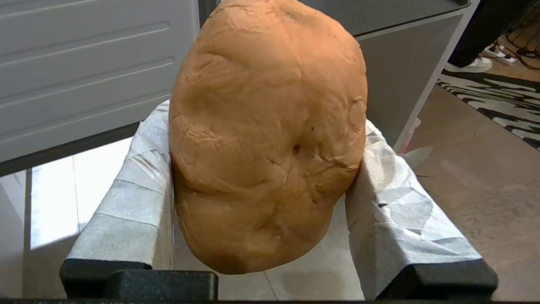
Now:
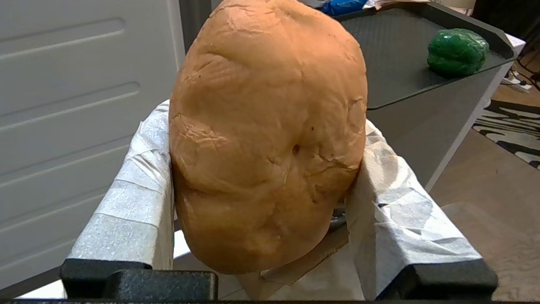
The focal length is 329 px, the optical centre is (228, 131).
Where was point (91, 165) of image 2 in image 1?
[126, 42]
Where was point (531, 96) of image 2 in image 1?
[514, 69]
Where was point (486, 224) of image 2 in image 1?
[459, 178]
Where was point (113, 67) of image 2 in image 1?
out of view
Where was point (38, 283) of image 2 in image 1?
[81, 145]
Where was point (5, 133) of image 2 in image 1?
[73, 6]
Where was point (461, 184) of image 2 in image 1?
[440, 144]
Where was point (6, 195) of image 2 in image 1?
[68, 59]
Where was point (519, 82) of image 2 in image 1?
[504, 55]
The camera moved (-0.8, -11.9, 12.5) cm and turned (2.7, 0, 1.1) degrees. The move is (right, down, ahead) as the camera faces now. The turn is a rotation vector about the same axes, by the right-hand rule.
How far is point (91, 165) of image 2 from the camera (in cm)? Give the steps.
Match in image 1: (126, 42)
Lens distortion: small
Corrected for the turn = (126, 42) rotated by (-2.7, 0, -1.1) degrees = (126, 60)
Shift in y = 60 - 165 = -105 px
Pixels from centre = 60 - 131 = -71 px
Depth = (focal length * move down - pixels from centre * move ahead) / shift = (329 * (-11.9) - (-71) * 12.5) / (-105) = (-3915.1 - (-887.5)) / (-105) = -3027.6 / (-105) = 28.8 cm
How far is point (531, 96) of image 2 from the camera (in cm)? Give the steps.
Match in image 1: (514, 69)
Lens distortion: small
Corrected for the turn = (514, 69) rotated by (-2.7, 0, -1.1) degrees = (511, 80)
Shift in x = 511 - 531 = -20 px
Pixels from centre = 511 - 228 = 283 px
Depth = (focal length * move right - pixels from centre * move ahead) / shift = (329 * (-0.8) - 283 * 12.5) / (-20) = (-263.2 - 3537.5) / (-20) = -3800.7 / (-20) = 190.0 cm
